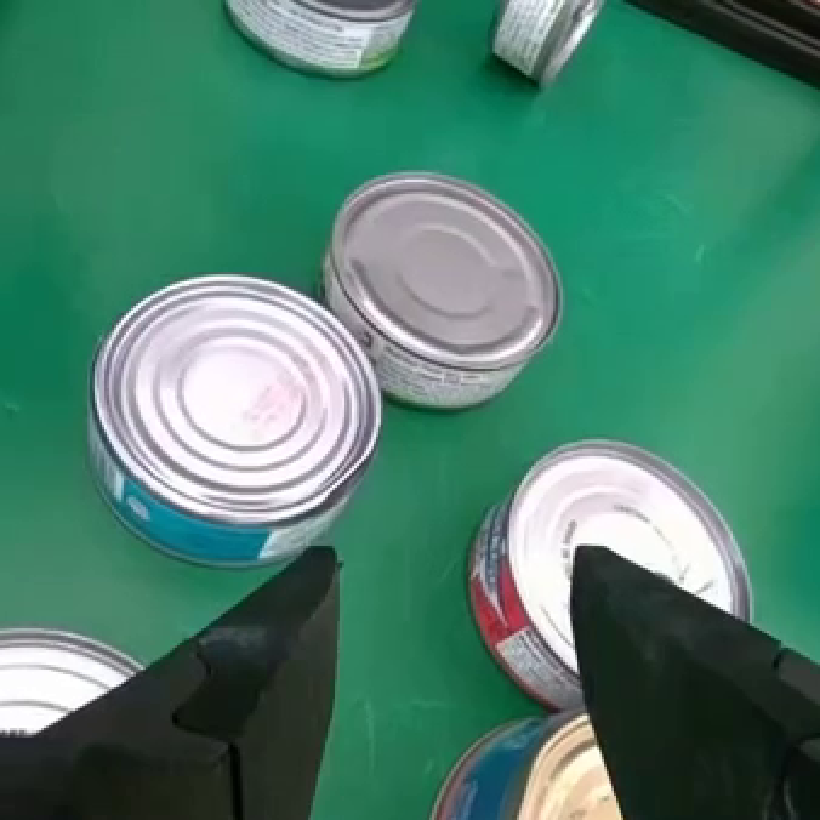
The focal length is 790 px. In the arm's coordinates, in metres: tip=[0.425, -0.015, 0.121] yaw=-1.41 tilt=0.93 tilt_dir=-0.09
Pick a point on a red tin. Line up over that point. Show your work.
Red tin: at (631, 513)
Where the gripper would land: (283, 744)
Error right in the image ~ 0.099 m
Error up in the image ~ 0.068 m
Image right, in the arm's axes = (cos(yaw), sin(yaw)) = (cos(-1.41), sin(-1.41)) = (0.160, -0.987)
Image up, in the arm's axes = (-sin(yaw), cos(yaw)) = (0.987, 0.160)
Move = error right * image right + error up * image up = 0.099 * (0.160, -0.987) + 0.068 * (0.987, 0.160) = (0.083, -0.087) m
New position = tip + move = (0.425, -0.015) + (0.083, -0.087) = (0.508, -0.102) m
Distance to move = sqrt(0.083**2 + (-0.087)**2) = 0.120 m
Lined up before moving (within 0.02 m)? 0.120 >= 0.02, so no
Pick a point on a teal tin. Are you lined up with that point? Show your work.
Teal tin: at (236, 416)
Where the gripper would land: (283, 744)
Error right in the image ~ -0.026 m
Error up in the image ~ 0.079 m
Image right, in the arm's axes = (cos(yaw), sin(yaw)) = (cos(-1.41), sin(-1.41)) = (0.160, -0.987)
Image up, in the arm's axes = (-sin(yaw), cos(yaw)) = (0.987, 0.160)
Move = error right * image right + error up * image up = -0.026 * (0.160, -0.987) + 0.079 * (0.987, 0.160) = (0.074, 0.038) m
New position = tip + move = (0.425, -0.015) + (0.074, 0.038) = (0.499, 0.023) m
Distance to move = sqrt(0.074**2 + 0.038**2) = 0.083 m
Lined up (within 0.02 m)? 0.083 >= 0.02, so no
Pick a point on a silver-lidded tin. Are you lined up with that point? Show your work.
Silver-lidded tin: at (442, 268)
Where the gripper would land: (283, 744)
Error right in the image ~ 0.038 m
Error up in the image ~ 0.155 m
Image right, in the arm's axes = (cos(yaw), sin(yaw)) = (cos(-1.41), sin(-1.41)) = (0.160, -0.987)
Image up, in the arm's axes = (-sin(yaw), cos(yaw)) = (0.987, 0.160)
Move = error right * image right + error up * image up = 0.038 * (0.160, -0.987) + 0.155 * (0.987, 0.160) = (0.159, -0.013) m
New position = tip + move = (0.425, -0.015) + (0.159, -0.013) = (0.584, -0.028) m
Distance to move = sqrt(0.159**2 + (-0.013)**2) = 0.160 m
Lined up (within 0.02 m)? 0.160 >= 0.02, so no
